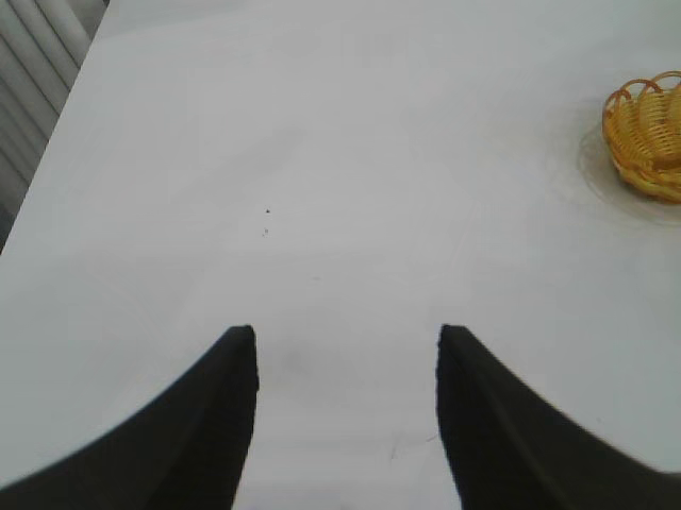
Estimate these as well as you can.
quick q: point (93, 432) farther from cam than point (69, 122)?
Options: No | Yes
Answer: No
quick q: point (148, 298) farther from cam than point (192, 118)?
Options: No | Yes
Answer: No
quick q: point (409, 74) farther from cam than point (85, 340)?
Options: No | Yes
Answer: Yes
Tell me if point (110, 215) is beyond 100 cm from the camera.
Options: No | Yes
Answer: No
